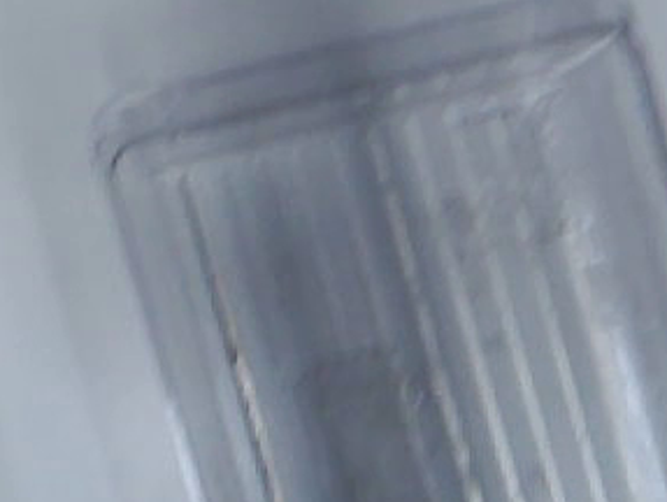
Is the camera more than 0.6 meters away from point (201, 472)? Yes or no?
No

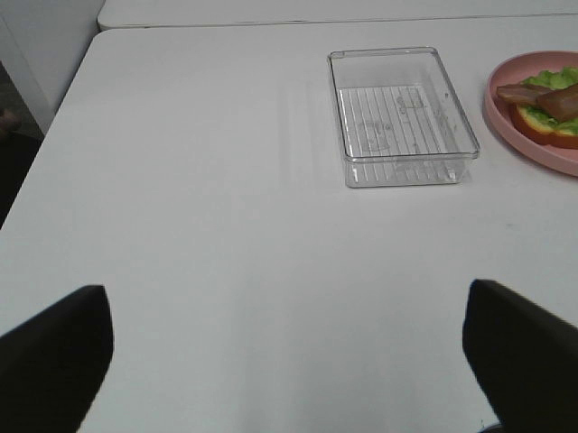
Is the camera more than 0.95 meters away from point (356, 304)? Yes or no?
No

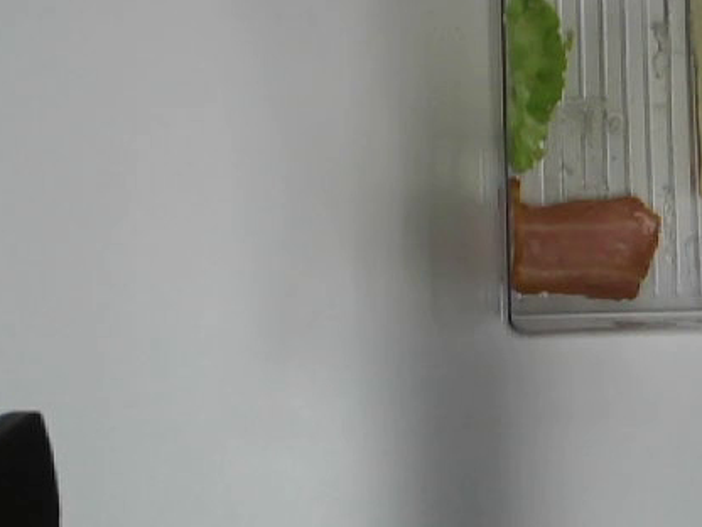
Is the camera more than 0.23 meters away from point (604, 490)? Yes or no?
Yes

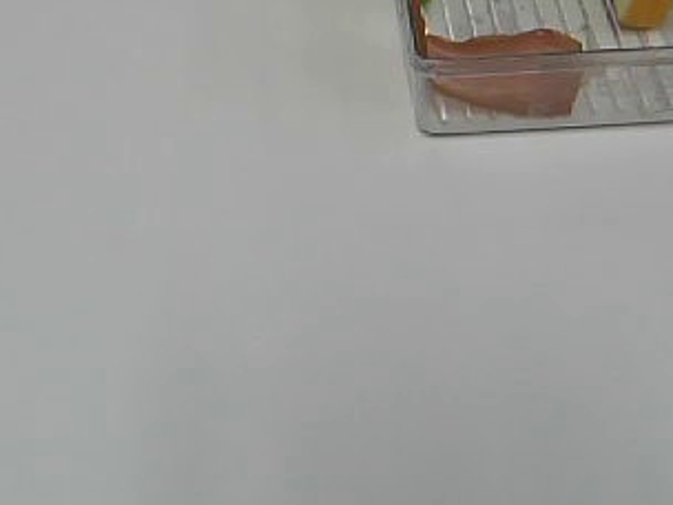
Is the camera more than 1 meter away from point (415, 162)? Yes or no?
No

